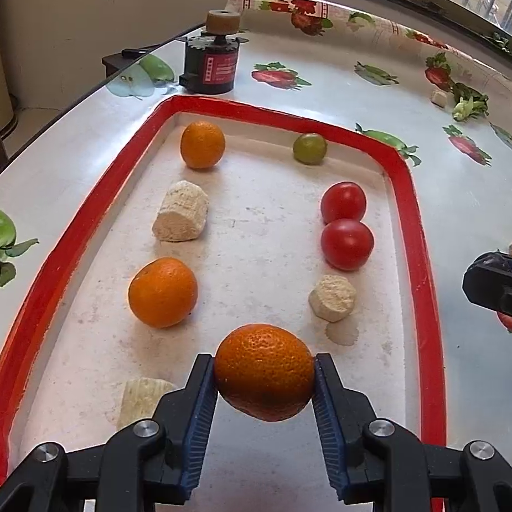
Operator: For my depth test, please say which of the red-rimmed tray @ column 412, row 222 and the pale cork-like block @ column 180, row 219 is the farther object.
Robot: The red-rimmed tray.
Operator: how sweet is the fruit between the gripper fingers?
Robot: can't tell from a photo
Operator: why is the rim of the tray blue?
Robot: it isn't blue, the rim is red
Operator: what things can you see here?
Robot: orange citrus fruits, red tomatoes, a small green fruit, pale chunks, a tray, a dark jar-like object, a printed tablecloth and a gripper
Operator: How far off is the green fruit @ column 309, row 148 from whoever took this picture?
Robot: 258 millimeters.
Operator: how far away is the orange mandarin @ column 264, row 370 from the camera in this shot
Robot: 105 millimeters.
